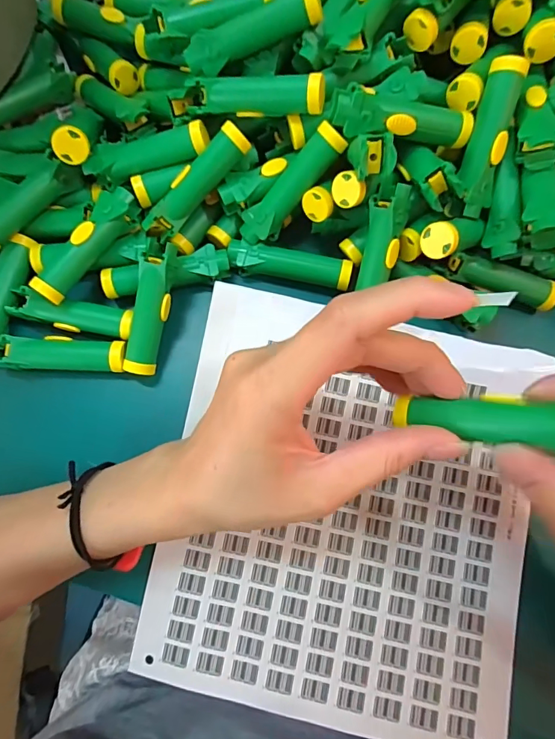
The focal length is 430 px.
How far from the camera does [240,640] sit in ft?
0.799

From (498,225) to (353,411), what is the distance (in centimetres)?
14.0

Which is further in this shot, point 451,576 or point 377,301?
point 451,576

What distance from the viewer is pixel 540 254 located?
273 mm

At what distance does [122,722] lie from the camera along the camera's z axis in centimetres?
31.8

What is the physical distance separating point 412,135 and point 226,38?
0.121 m

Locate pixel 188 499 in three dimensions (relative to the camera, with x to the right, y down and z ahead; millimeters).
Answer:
(-39, 57, 187)

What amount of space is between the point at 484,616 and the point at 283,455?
17.7 centimetres

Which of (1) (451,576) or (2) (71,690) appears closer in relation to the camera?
(1) (451,576)

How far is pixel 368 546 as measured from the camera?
252mm

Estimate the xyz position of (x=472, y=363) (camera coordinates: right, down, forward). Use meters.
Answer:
(0.121, -0.004, 0.264)

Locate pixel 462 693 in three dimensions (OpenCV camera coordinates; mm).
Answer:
(102, 179, 236)

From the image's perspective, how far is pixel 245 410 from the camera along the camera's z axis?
15.7cm

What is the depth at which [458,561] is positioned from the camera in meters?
0.250

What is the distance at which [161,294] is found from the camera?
0.259 meters

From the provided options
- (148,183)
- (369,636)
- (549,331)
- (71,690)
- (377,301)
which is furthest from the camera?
(71,690)

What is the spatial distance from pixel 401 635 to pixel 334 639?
0.124ft

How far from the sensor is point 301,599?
0.246 m

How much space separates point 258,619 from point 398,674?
83 millimetres

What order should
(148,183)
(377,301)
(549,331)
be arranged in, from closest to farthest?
(377,301) → (148,183) → (549,331)

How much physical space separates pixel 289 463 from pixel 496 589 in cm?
17.1

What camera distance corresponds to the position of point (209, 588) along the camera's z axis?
24.7 centimetres

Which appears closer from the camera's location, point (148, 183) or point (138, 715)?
point (148, 183)
